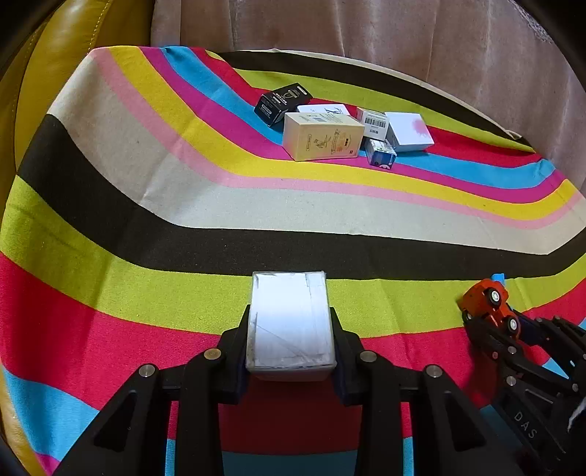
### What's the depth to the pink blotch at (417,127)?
29.8 cm.

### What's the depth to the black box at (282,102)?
27.7 cm.

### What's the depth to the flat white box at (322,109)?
29.4 cm.

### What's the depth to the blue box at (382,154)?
26.5 cm.

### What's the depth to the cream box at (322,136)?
25.2 cm.

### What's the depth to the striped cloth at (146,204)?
16.5 cm.

